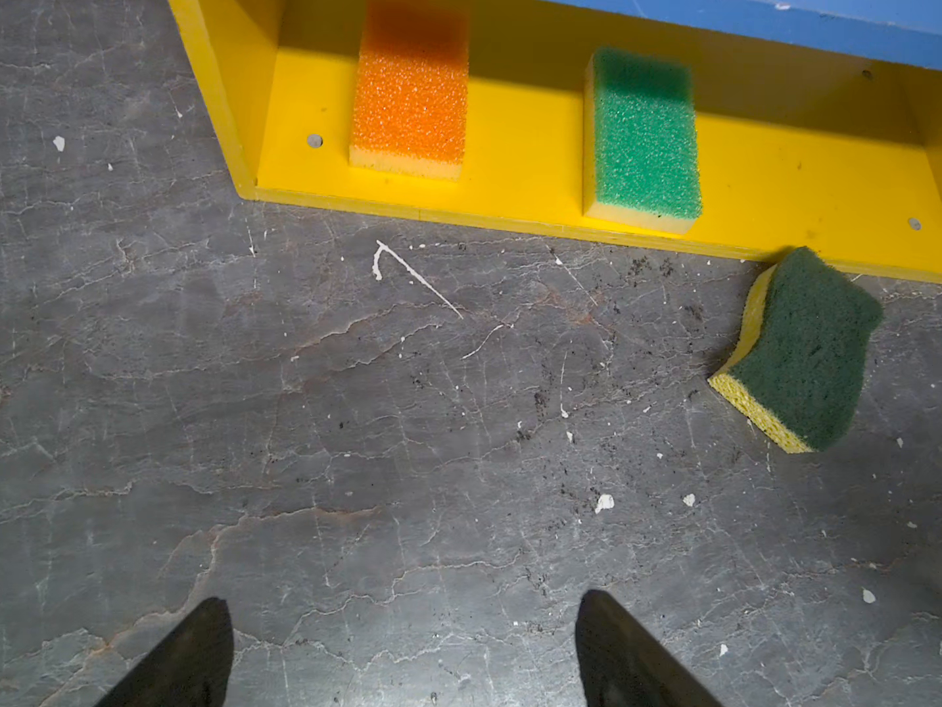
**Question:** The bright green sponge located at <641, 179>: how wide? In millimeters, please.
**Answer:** 72 millimeters.

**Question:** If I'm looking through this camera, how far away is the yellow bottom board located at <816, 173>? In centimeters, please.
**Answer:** 32 centimeters.

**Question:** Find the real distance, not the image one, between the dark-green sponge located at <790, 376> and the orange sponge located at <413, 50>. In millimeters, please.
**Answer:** 294 millimeters.

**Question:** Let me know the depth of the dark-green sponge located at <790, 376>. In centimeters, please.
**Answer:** 26 centimeters.

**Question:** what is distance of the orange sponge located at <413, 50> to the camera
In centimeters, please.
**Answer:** 28 centimeters.

